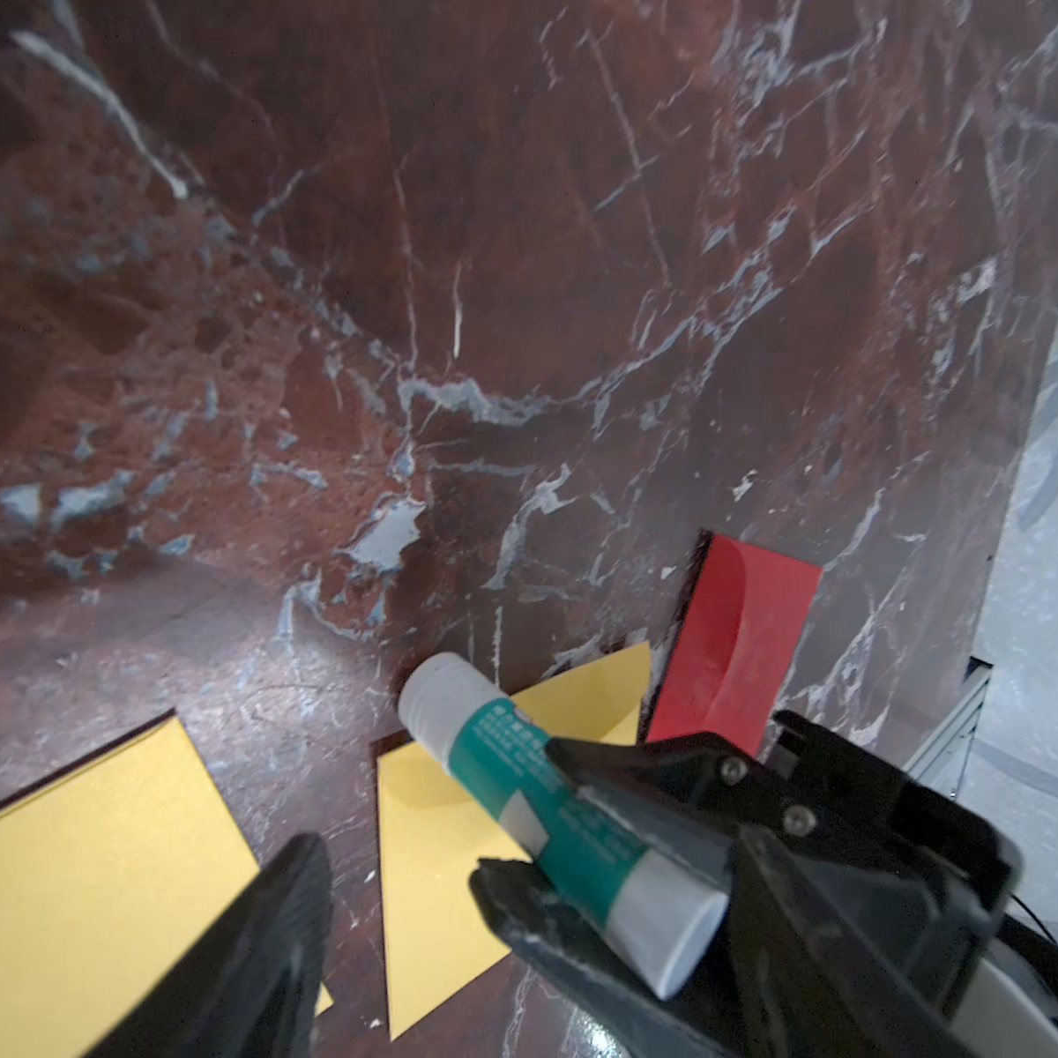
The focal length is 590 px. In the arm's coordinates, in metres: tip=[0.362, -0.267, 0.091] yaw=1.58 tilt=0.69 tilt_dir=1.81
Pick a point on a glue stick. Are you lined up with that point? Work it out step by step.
Glue stick: pixel (543, 797)
Going straight down, the gripper lands at: (342, 659)
Offset right in the image ~ 0.022 m
Offset up in the image ~ -0.016 m
Image right, in the arm's axes = (cos(yaw), sin(yaw)) = (cos(1.58), sin(1.58)) = (-0.009, 1.000)
Image up, in the arm's axes = (-sin(yaw), cos(yaw)) = (-1.000, -0.009)
Move = offset right * image right + offset up * image up = 0.022 * (-0.009, 1.000) + (-0.016) * (-1.000, -0.009) = (0.016, 0.022) m
New position = tip + move = (0.362, -0.267) + (0.016, 0.022) = (0.378, -0.245) m
Length of the move = sqrt(0.016**2 + 0.022**2) = 0.027 m
Lined up (within 0.02 m)? 0.027 >= 0.02, so no
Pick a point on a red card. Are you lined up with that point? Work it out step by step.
Red card: pixel (732, 642)
Going straight down, the gripper lands at: (342, 659)
Offset right in the image ~ 0.166 m
Offset up in the image ~ -0.050 m, after correcting for the viewing angle (in raw pixels, the point is above the landing spot)
Image right, in the arm's axes = (cos(yaw), sin(yaw)) = (cos(1.58), sin(1.58)) = (-0.009, 1.000)
Image up, in the arm's axes = (-sin(yaw), cos(yaw)) = (-1.000, -0.009)
Move = offset right * image right + offset up * image up = 0.166 * (-0.009, 1.000) + (-0.050) * (-1.000, -0.009) = (0.049, 0.166) m
New position = tip + move = (0.362, -0.267) + (0.049, 0.166) = (0.411, -0.101) m
Length of the move = sqrt(0.049**2 + 0.166**2) = 0.173 m
Lined up (within 0.02 m)? 0.173 >= 0.02, so no
